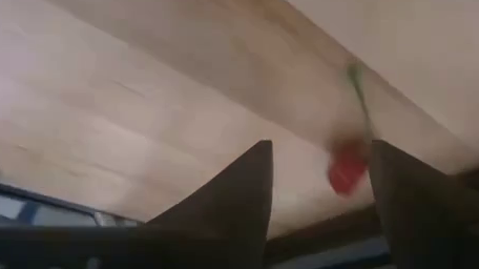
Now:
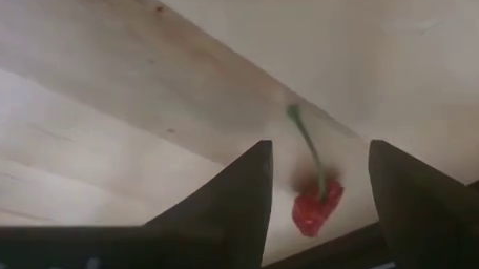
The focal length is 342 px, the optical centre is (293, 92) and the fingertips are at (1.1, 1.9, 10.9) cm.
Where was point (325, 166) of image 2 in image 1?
[371, 128]
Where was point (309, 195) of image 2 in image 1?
[349, 154]
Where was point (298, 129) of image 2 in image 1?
[352, 90]
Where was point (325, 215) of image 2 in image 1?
[361, 177]
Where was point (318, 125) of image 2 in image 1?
[372, 88]
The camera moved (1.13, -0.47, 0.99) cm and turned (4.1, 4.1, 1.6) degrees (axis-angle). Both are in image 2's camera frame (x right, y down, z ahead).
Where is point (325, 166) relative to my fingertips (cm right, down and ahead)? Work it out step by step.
In image 1: (371, 128)
Lens distortion: small
Corrected for the turn = (371, 128) rotated by (-4.1, -4.1, -1.6) degrees = (348, 150)
Disparity in x = 348 − 325 = 23 px
Pixels from centre = 348 − 293 = 55 px
Depth = (focal length × move right − pixels from centre × move ahead) / disparity = (342 × 1.13 − 55 × 0.99) / 23 = (386.46 − 54.45) / 23 = 332.01 / 23 = 14.4 cm
Right of the camera = (x − centre x) × depth / focal length = (325 − 293) × 14.4 / 342 = 1.3 cm
Down from the camera = (y − centre y) × depth / focal length = (166 − 92) × 14.4 / 342 = 3.1 cm
From the fingertips = (right, down, depth) − fingertips = (1.3, 3.1, 14.4) − (1.1, 1.9, 10.9) = (0.2, 1.2, 3.5) cm
Between the fingers? no
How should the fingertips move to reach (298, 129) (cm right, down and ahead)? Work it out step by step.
In image 1: (352, 90)
Lens distortion: small
Corrected for the turn = (352, 90) rotated by (-4.1, -4.1, -1.6) degrees = (327, 113)
Disparity in x = 327 − 298 = 29 px
Pixels from centre = 327 − 293 = 34 px
Depth = (focal length × move right − pixels from centre × move ahead) / disparity = (342 × 1.13 − 34 × 0.99) / 29 = (386.46 − 33.66) / 29 = 352.8 / 29 = 12.2 cm
Right of the camera = (x − centre x) × depth / focal length = (298 − 293) × 12.2 / 342 = 0.2 cm
Down from the camera = (y − centre y) × depth / focal length = (129 − 92) × 12.2 / 342 = 1.3 cm
From the fingertips = (right, down, depth) − fingertips = (0.2, 1.3, 12.2) − (1.1, 1.9, 10.9) = (-0.9, -0.6, 1.3) cm
Between the fingers? maybe
